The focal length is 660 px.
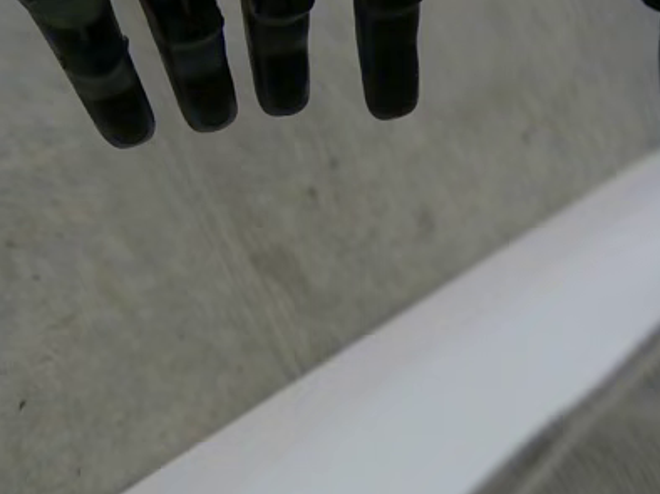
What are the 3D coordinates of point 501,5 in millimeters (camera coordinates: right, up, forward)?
(214, 298, 826)

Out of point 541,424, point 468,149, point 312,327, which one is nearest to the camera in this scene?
point 541,424

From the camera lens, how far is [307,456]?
0.41m

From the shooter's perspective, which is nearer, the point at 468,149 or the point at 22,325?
the point at 22,325

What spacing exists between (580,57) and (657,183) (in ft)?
0.84

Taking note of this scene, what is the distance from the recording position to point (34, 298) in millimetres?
530

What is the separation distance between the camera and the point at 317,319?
25.33 inches

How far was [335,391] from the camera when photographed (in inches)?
20.63

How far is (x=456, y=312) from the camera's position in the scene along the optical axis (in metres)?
0.58

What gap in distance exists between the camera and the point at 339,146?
0.68m

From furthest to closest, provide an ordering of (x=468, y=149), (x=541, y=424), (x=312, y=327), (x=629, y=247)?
(x=468, y=149) > (x=312, y=327) > (x=629, y=247) > (x=541, y=424)

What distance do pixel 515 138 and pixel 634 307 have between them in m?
0.46

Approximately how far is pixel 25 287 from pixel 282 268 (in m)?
0.21

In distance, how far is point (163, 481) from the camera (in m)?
0.51

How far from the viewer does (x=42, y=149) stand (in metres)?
0.55

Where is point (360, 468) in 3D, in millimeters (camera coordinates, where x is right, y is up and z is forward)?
(17, -124, 360)

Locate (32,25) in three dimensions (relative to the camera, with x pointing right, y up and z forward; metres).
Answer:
(-0.231, 0.172, 0.562)

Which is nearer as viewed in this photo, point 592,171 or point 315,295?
point 315,295

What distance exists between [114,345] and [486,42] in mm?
551

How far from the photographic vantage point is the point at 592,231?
2.086 feet

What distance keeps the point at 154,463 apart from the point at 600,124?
71.3 centimetres

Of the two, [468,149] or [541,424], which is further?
[468,149]

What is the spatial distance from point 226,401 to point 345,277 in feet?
0.56
